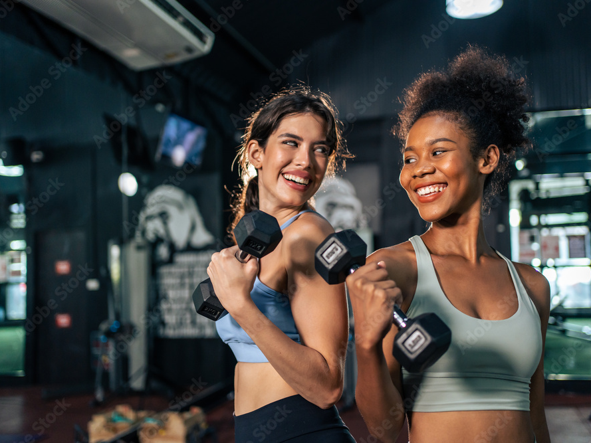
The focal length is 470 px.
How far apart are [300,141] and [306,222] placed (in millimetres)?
222

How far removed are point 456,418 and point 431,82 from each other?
86 centimetres

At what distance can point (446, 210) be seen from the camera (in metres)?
1.12

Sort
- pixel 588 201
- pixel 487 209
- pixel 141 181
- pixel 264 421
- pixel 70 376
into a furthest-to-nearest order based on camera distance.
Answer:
pixel 588 201 > pixel 141 181 > pixel 70 376 > pixel 487 209 > pixel 264 421

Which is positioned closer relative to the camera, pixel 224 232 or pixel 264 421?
pixel 264 421

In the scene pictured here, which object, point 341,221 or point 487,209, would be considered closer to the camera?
point 487,209

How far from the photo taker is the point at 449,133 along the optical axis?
3.74 ft

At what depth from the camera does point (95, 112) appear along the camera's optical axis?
11.6ft

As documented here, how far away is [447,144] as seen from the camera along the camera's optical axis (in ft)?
3.70

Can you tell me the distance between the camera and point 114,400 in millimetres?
3637

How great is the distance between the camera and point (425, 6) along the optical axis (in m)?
5.74

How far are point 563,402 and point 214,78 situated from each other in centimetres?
525

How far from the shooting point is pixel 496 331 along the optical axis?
1.03 meters

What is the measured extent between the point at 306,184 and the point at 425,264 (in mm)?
369

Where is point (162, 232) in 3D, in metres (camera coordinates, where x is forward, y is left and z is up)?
(4.98, 1.39, -0.11)

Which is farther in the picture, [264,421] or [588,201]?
[588,201]

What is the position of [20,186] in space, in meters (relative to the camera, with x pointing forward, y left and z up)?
(2.69, 1.55, 0.19)

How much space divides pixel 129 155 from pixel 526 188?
4.39 metres

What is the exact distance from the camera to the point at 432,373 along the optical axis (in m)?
1.02

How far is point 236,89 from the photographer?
6.21 m

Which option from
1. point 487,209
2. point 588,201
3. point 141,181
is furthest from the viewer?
point 588,201

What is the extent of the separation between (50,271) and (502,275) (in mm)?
2650

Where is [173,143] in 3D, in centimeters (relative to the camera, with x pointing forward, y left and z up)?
(449, 116, 74)
